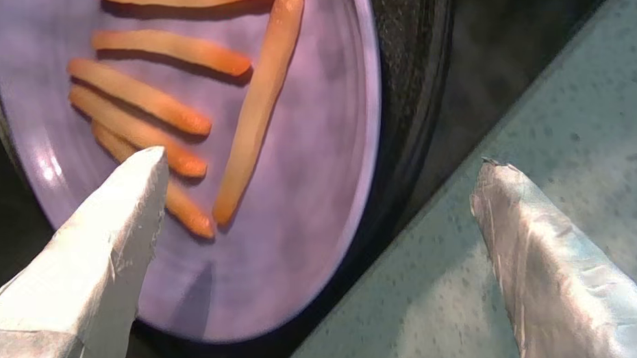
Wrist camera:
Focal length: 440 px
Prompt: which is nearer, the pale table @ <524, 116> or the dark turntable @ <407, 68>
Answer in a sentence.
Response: It looks like the dark turntable is nearer.

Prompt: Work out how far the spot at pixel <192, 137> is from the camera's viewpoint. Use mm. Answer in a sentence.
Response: That's 176 millimeters.

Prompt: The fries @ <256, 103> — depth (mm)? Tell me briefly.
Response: 151 millimeters.

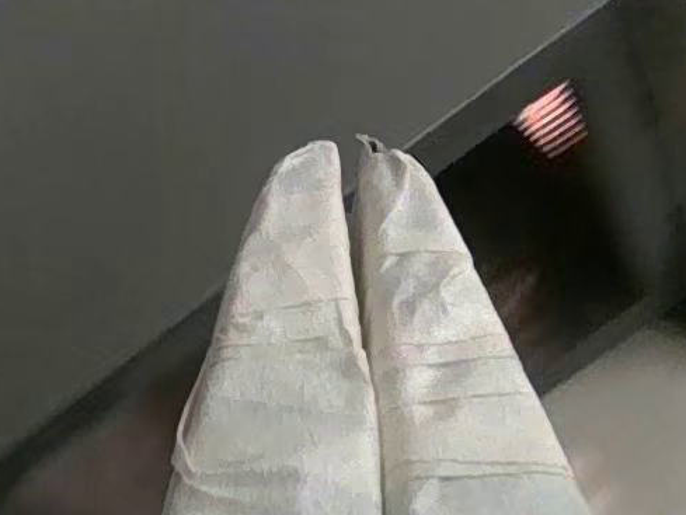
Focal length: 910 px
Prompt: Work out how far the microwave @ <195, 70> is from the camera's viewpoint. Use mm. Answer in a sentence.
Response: That's 397 millimeters.

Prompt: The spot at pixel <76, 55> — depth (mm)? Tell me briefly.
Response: 440 millimeters.

